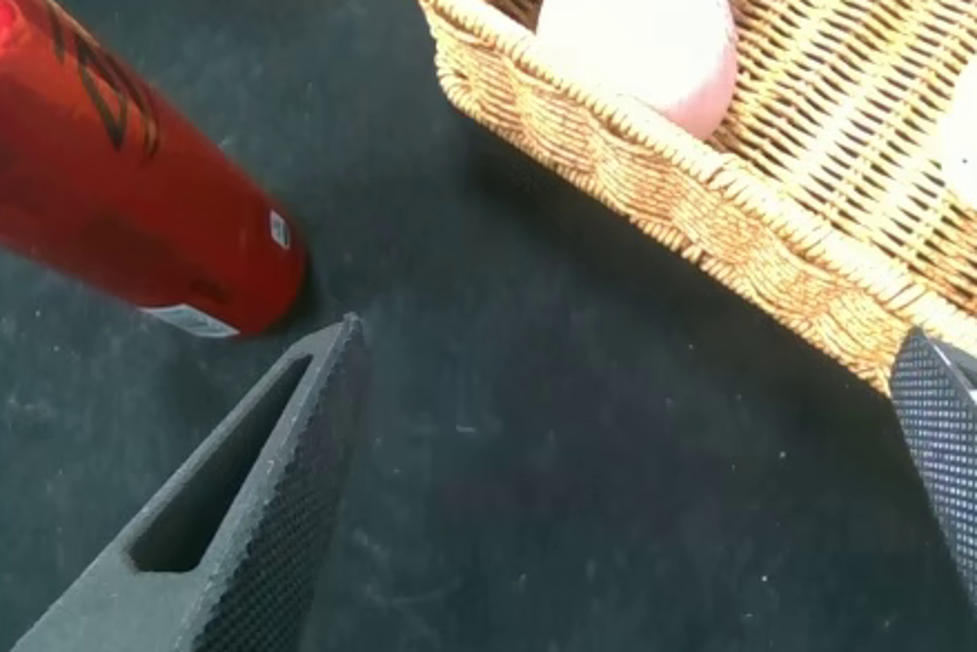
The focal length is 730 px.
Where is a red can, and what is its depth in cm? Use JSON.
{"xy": [30, 141], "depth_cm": 14.5}
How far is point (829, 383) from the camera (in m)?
0.239
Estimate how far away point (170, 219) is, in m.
0.189
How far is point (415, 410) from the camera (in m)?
0.249
